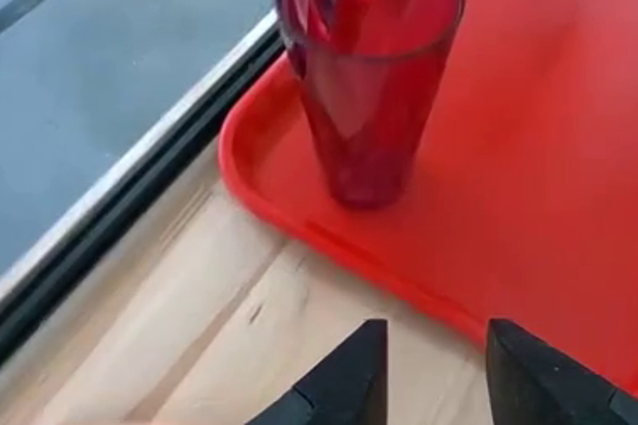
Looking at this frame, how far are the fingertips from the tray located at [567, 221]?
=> around 0.307 meters
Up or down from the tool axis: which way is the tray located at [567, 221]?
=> down
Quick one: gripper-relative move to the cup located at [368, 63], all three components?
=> left: 0.022 meters / up: 0.051 meters / forward: 0.162 meters
